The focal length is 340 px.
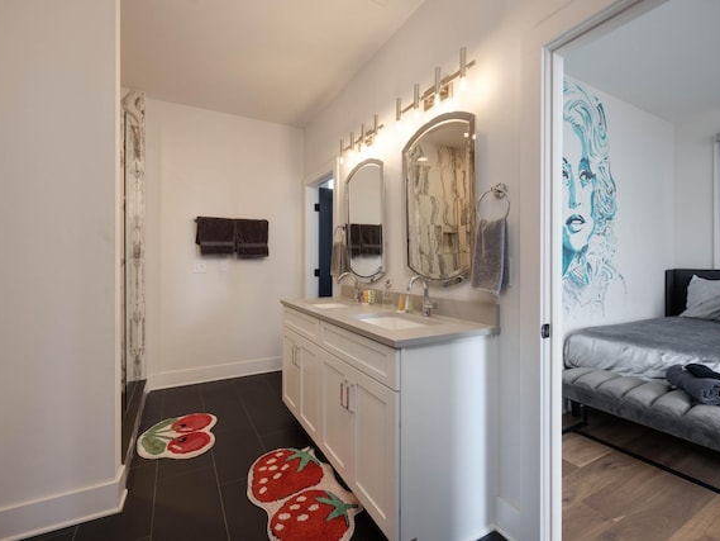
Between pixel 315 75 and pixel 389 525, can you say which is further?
pixel 315 75

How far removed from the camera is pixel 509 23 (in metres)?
1.46

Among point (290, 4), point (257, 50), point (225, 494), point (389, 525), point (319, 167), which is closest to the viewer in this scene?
point (389, 525)

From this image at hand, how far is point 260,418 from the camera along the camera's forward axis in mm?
2516

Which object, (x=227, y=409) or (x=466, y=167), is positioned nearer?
(x=466, y=167)

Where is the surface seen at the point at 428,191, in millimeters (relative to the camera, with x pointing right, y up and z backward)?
(393, 457, -1968)

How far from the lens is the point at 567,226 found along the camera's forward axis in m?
2.75

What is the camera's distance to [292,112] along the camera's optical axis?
3409 mm

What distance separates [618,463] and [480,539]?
3.80ft

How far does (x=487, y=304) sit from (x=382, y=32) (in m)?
1.90

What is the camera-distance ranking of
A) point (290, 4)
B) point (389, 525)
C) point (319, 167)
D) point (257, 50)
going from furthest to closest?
point (319, 167) > point (257, 50) > point (290, 4) > point (389, 525)

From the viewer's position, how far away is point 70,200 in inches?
58.6

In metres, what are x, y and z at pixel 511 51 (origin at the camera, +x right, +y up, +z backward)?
(0.64, 0.93, -1.46)

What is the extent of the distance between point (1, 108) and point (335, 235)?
2.16 metres

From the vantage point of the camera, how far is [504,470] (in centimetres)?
149

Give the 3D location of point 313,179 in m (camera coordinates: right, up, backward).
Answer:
(-0.50, 0.96, -3.51)

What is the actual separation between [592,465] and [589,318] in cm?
133

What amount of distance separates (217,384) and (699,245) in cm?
520

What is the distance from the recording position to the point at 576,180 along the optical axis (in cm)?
280

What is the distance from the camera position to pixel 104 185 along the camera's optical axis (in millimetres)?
1544

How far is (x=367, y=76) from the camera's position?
99.6 inches

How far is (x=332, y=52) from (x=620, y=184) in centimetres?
290
